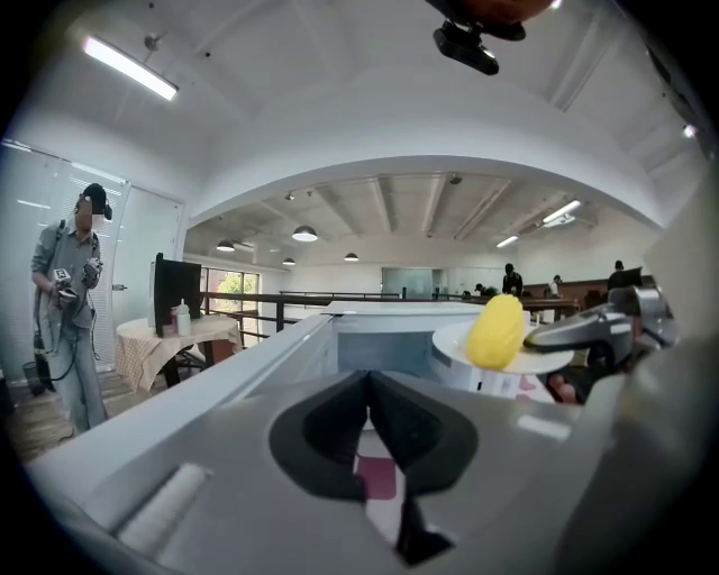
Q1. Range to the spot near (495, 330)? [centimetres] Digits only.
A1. 15

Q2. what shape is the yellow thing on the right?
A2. It's a rounded, elongated oval shape.

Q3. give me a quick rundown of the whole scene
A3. A fisheye view from a gripper with black jaws looks out over an indoor space with white walls, ceiling lights and a railing. A yellow object sits on a round white surface to the right, next to another gripper. On the left, someone wearing headgear stands holding devices near a cloth-covered table, and more people are in the background.

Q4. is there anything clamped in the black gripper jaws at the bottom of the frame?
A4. No, the black jaws don't appear to be holding any object.

